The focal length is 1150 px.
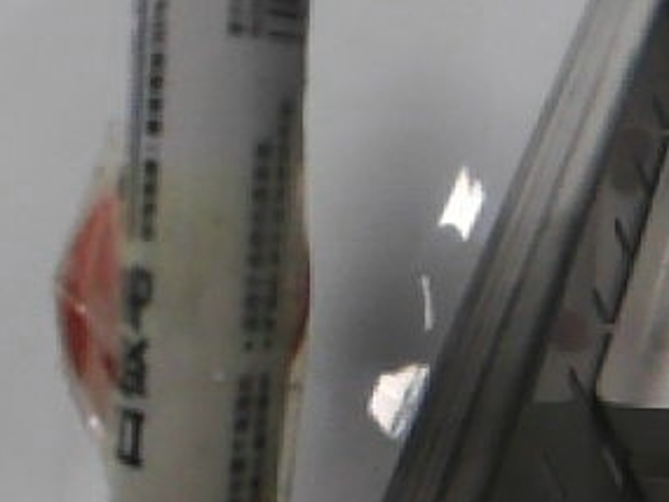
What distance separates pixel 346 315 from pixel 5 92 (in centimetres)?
10.1

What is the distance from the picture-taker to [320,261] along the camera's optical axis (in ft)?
0.93

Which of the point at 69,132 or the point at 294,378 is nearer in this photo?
the point at 294,378

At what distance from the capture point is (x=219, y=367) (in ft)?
0.33

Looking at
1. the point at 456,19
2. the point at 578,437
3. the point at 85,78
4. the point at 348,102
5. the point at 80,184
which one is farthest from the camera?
the point at 578,437

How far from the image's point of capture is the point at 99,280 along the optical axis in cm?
11.4

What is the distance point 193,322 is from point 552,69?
0.875 feet

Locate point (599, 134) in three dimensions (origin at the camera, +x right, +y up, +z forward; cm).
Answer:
(7.1, 3.1, 32.7)

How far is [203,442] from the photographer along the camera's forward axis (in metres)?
0.10

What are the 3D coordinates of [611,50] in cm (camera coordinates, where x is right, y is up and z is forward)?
(7.9, 5.8, 35.1)

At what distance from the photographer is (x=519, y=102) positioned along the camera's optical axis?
0.34 m

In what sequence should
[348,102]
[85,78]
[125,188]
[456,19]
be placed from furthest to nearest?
[456,19], [348,102], [85,78], [125,188]

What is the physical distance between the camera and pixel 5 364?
0.785ft

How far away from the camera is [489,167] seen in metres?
0.32

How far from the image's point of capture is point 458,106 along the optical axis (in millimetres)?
331

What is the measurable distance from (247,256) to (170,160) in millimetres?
10

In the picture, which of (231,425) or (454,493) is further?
(454,493)

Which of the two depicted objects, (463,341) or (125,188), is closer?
(125,188)

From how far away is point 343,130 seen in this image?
12.34 inches

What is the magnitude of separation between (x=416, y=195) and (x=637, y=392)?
21.2 cm

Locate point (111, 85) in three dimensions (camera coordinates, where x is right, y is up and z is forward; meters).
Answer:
(-0.057, 0.043, 0.296)

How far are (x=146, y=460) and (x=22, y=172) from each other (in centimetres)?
18.4
